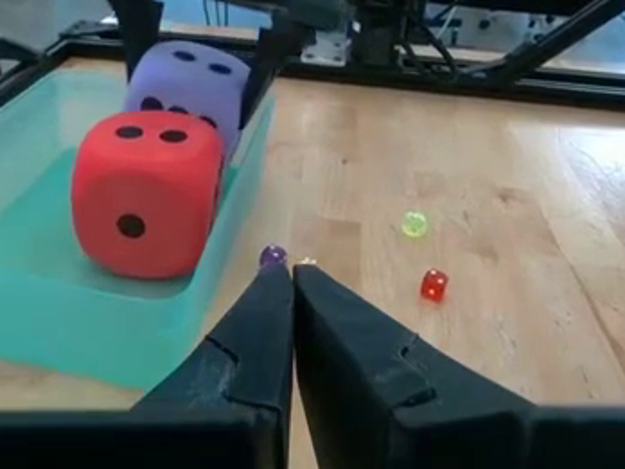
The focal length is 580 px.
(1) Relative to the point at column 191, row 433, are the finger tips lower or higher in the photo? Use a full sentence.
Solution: In the photo, the finger tips appear higher than the point at column 191, row 433.
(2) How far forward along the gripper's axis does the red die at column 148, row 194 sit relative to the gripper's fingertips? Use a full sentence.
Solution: The along-axis distance from the fingertips to the red die at column 148, row 194 works out to 191 mm.
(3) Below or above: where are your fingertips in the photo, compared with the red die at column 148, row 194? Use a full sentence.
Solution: In the photo, the fingertips are below the red die at column 148, row 194.
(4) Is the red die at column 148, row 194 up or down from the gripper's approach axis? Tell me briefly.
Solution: It's down in the gripper's frame.
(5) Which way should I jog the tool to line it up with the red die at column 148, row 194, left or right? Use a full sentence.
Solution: Compared with the jaws, the red die at column 148, row 194 is off to the left.
